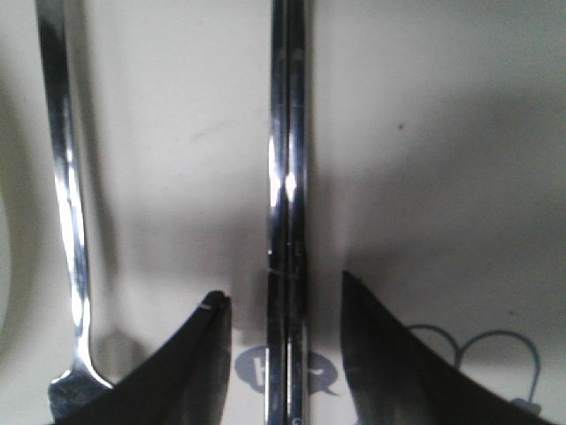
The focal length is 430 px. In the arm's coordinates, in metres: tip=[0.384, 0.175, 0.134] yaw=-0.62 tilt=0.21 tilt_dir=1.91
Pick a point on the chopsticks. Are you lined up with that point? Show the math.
Chopsticks: pixel (289, 204)
Going straight down, the gripper lands at: (297, 303)
Gap right in the picture ~ -0.002 m
Gap up in the picture ~ 0.030 m
Picture right, in the arm's axes = (cos(yaw), sin(yaw)) = (cos(-0.62), sin(-0.62)) = (0.814, -0.581)
Picture up, in the arm's axes = (-sin(yaw), cos(yaw)) = (0.581, 0.814)
Move = gap right * picture right + gap up * picture up = -0.002 * (0.814, -0.581) + 0.030 * (0.581, 0.814) = (0.016, 0.026) m
New position = tip + move = (0.384, 0.175) + (0.016, 0.026) = (0.400, 0.201) m
Distance to move = sqrt(0.016**2 + 0.026**2) = 0.031 m
Lined up (within 0.02 m)? 0.031 >= 0.02, so no
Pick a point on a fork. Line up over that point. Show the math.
Fork: pixel (67, 213)
Going straight down, the gripper lands at: (297, 303)
Gap right in the picture ~ -0.066 m
Gap up in the picture ~ 0.028 m
Picture right, in the arm's axes = (cos(yaw), sin(yaw)) = (cos(-0.62), sin(-0.62)) = (0.814, -0.581)
Picture up, in the arm's axes = (-sin(yaw), cos(yaw)) = (0.581, 0.814)
Move = gap right * picture right + gap up * picture up = -0.066 * (0.814, -0.581) + 0.028 * (0.581, 0.814) = (-0.037, 0.061) m
New position = tip + move = (0.384, 0.175) + (-0.037, 0.061) = (0.347, 0.236) m
Distance to move = sqrt((-0.037)**2 + 0.061**2) = 0.071 m
Lined up already (within 0.02 m)? 0.071 >= 0.02, so no
